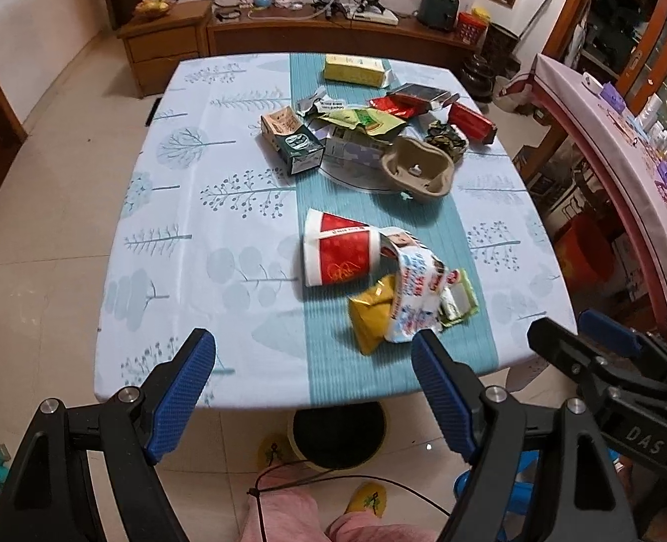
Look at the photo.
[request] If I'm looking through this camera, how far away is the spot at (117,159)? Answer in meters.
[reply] about 1.17 meters
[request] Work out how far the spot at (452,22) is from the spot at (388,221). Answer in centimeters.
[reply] about 213 centimeters
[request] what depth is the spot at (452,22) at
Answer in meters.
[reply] about 1.49 meters
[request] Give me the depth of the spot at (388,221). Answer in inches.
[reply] about 15 inches
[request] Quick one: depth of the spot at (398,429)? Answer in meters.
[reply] about 0.88 meters
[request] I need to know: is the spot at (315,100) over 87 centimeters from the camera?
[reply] no
